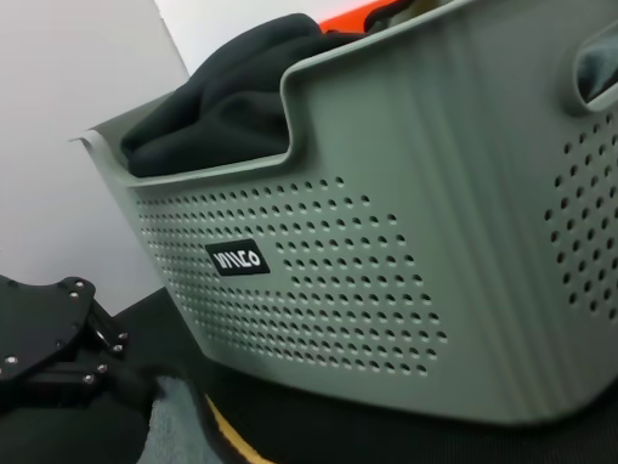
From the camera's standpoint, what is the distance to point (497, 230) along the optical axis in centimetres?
29.6

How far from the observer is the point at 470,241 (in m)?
0.300

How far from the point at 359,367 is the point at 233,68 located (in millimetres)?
172

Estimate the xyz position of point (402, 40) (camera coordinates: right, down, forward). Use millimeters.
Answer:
(34, -69, 263)

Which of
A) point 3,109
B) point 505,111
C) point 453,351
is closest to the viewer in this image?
point 505,111

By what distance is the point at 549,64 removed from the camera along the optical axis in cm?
29.0

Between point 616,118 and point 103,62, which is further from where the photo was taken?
point 103,62

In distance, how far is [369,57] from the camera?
272 mm

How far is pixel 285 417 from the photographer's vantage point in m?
0.444

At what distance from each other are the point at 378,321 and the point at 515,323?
0.231 ft

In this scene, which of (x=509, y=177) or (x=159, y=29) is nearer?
(x=509, y=177)

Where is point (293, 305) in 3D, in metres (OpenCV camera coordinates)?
(-0.009, 0.040, 0.400)

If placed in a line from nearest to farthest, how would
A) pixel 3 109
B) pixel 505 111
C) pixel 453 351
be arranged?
1. pixel 505 111
2. pixel 453 351
3. pixel 3 109

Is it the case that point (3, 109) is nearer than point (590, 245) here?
No

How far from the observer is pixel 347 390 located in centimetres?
41.2

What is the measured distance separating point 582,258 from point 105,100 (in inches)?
21.38

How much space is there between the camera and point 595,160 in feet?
1.041

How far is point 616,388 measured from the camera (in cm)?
34.2

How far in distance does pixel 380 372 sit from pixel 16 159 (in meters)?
0.461

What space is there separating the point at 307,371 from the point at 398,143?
18.6cm

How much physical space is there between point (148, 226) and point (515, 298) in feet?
0.837

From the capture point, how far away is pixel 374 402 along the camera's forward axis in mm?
401

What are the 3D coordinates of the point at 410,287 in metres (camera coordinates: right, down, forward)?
(0.046, 0.025, 0.330)
